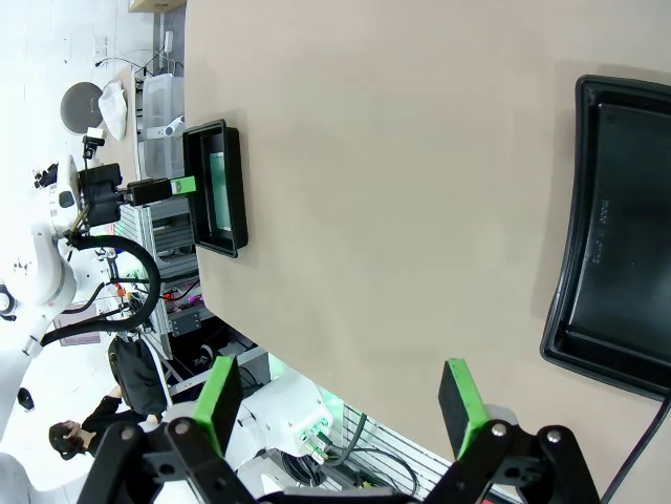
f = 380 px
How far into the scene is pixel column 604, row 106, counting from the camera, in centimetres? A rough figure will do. Roughly 18 cm.
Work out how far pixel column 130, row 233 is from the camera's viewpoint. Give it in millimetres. Roughly 1576 mm.
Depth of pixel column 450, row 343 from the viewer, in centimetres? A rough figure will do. Roughly 32 cm.
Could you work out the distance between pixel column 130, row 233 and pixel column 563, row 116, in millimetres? Roughly 1761 mm.
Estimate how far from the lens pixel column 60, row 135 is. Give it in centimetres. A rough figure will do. Roughly 225 cm.
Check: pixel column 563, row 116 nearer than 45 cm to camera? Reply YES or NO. YES.
